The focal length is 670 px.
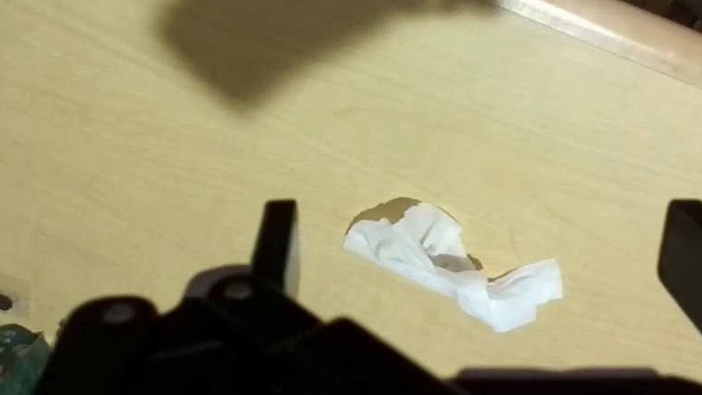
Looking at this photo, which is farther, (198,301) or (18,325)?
(18,325)

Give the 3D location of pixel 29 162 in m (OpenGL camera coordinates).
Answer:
(-0.243, 0.027, -0.511)

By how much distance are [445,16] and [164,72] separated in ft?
0.64

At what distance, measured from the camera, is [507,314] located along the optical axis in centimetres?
48.0

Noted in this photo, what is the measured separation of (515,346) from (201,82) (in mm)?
306

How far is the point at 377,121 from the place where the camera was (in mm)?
445

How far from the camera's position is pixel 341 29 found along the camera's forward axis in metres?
0.42

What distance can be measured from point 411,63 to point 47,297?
374mm

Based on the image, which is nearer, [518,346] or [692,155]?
[692,155]

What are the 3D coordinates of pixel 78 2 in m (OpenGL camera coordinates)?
(-0.181, 0.129, -0.440)

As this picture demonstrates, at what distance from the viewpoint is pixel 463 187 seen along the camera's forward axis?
0.46m

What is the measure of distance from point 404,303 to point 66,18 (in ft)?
1.03

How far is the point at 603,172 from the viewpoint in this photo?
17.23 inches

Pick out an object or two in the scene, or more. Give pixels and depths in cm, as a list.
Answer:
- white cloth (458, 282): 45.7 cm

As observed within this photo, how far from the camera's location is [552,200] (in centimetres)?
45.4

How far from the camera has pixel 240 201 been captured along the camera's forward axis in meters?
0.50

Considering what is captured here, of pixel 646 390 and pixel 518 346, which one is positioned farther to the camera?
pixel 518 346

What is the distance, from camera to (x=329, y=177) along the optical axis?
47.3cm
